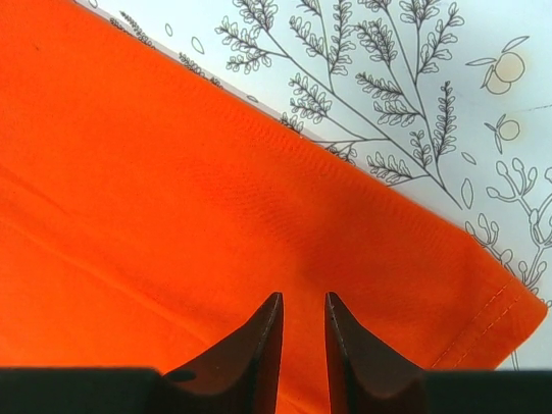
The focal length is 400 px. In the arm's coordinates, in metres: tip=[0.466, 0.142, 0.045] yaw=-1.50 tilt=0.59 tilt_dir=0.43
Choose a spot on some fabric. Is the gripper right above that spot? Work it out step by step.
Fabric: pixel (146, 211)
Spot straight below the gripper: (317, 274)
Error right in the image: about -0.078 m
Error up in the image: about 0.025 m
Image right, in the arm's axes = (cos(yaw), sin(yaw)) = (cos(-1.50), sin(-1.50)) = (0.071, -0.997)
Image up, in the arm's axes = (-sin(yaw), cos(yaw)) = (0.997, 0.071)
Move = error right * image right + error up * image up = -0.078 * (0.071, -0.997) + 0.025 * (0.997, 0.071) = (0.019, 0.080) m
Target = tip + move = (0.466, 0.142) + (0.019, 0.080) = (0.485, 0.222) m
Length of the move = sqrt(0.019^2 + 0.080^2) = 0.082 m
Lined up (within 0.02 m)? 0.082 >= 0.02, so no
